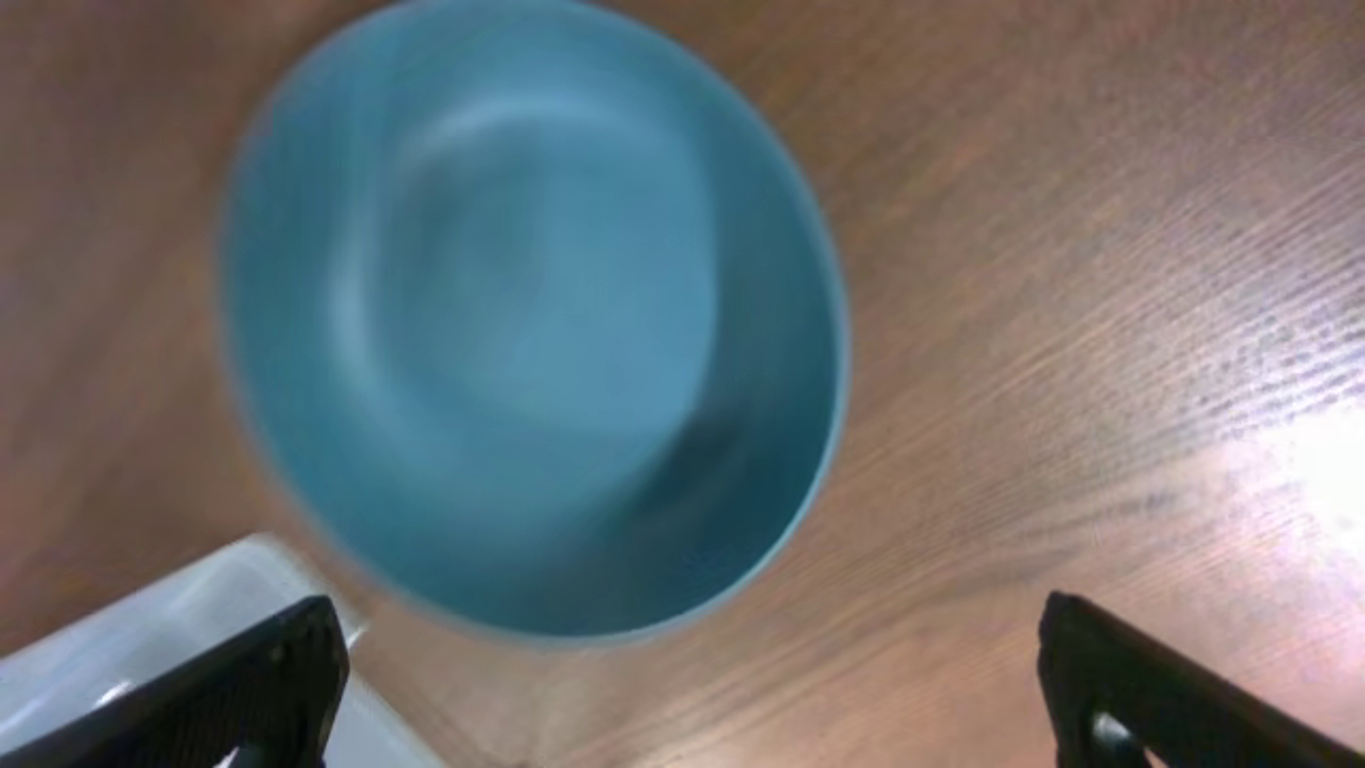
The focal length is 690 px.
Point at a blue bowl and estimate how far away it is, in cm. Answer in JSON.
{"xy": [534, 289], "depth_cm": 24.9}
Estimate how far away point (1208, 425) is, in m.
0.22
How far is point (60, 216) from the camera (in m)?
0.28
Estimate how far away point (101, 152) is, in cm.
27.2
